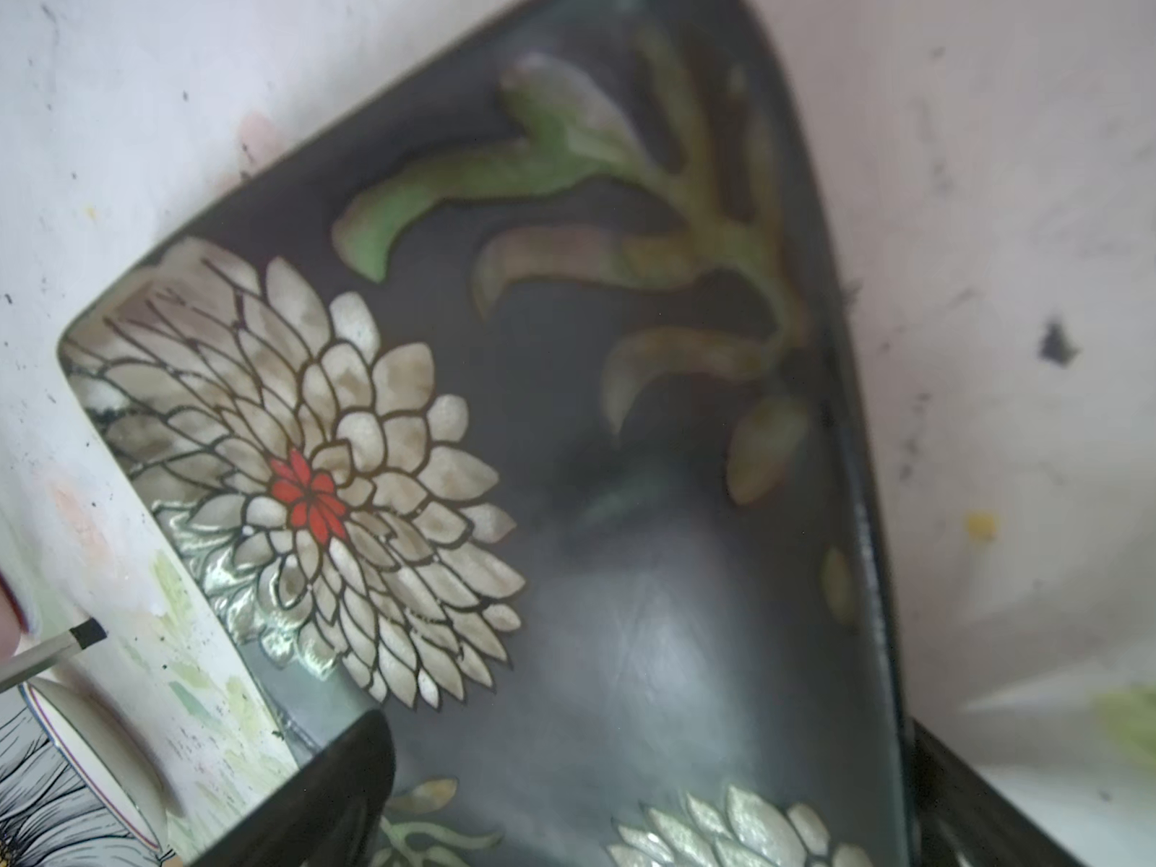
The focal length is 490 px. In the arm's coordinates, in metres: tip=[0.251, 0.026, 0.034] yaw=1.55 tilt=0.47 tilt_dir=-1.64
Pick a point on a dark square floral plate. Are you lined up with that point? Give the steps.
Dark square floral plate: pixel (469, 395)
Spot straight below the gripper: (649, 692)
Offset right in the image: about -0.040 m
Offset up in the image: about 0.055 m
Image right, in the arm's axes = (cos(yaw), sin(yaw)) = (cos(1.55), sin(1.55)) = (0.021, 1.000)
Image up, in the arm's axes = (-sin(yaw), cos(yaw)) = (-1.000, 0.021)
Move = offset right * image right + offset up * image up = -0.040 * (0.021, 1.000) + 0.055 * (-1.000, 0.021) = (-0.056, -0.039) m
Goal = tip + move = (0.251, 0.026) + (-0.056, -0.039) = (0.195, -0.013) m
Distance to move = sqrt((-0.056)^2 + (-0.039)^2) = 0.068 m
Lined up (within 0.02 m)? 0.068 >= 0.02, so no
